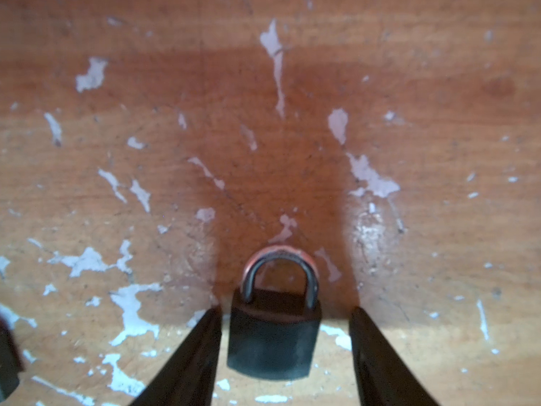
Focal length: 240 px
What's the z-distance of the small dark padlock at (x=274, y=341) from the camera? Its depth is about 3.1 in.
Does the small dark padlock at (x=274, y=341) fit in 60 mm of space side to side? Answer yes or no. Yes.
